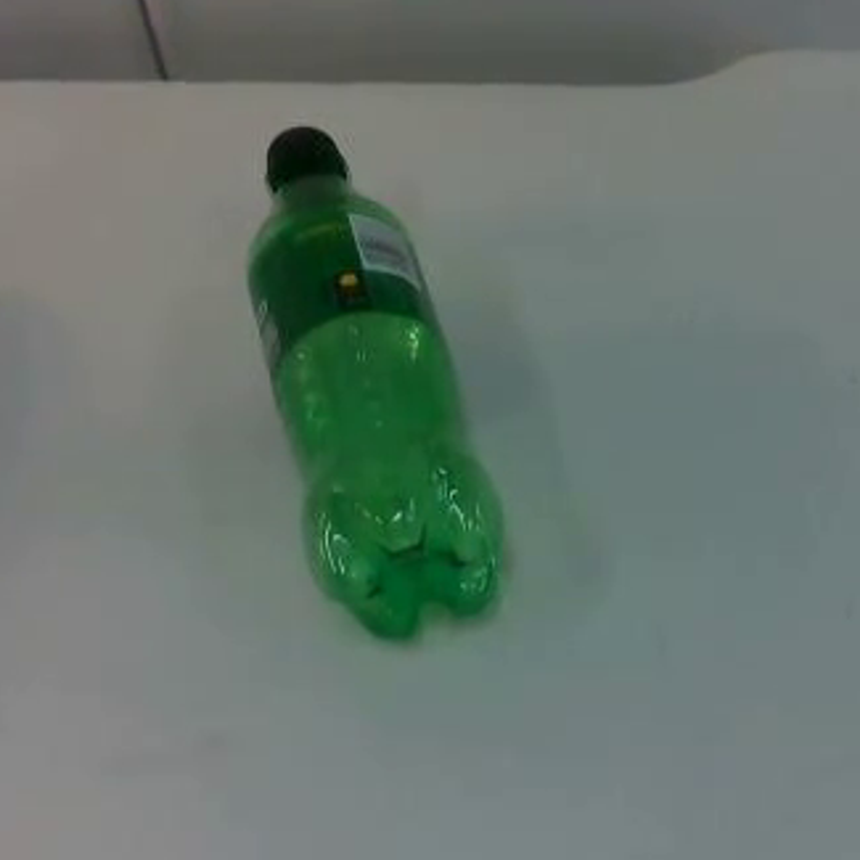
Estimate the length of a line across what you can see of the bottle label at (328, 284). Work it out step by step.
Physical span: about 5.6 cm
Endpoints: (255, 306), (414, 259)
Apparent span = sqrt((414 - 255)^2 + (306 - 259)^2) = 166 px
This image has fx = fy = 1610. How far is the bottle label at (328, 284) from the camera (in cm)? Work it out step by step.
Depth = focal length * physical span / apparent span = 1610 * 5.6 / 166 = 54.3 cm
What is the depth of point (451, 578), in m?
0.49
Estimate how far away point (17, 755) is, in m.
0.49
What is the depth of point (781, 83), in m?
0.71
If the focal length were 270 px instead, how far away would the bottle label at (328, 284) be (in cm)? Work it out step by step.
Depth = focal length * physical span / apparent span = 270 * 5.6 / 166 = 9.1 cm
